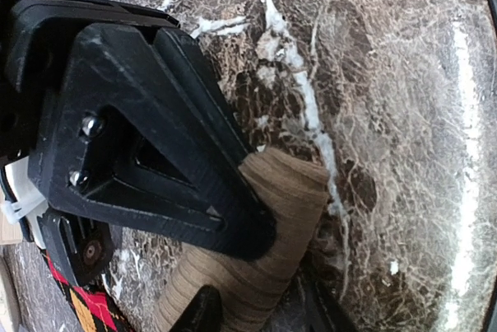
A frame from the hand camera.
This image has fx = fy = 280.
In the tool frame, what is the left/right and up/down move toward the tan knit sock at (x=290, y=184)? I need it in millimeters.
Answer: 8 to the right, then 43 up
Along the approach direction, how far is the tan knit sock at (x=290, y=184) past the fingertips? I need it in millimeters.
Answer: 9
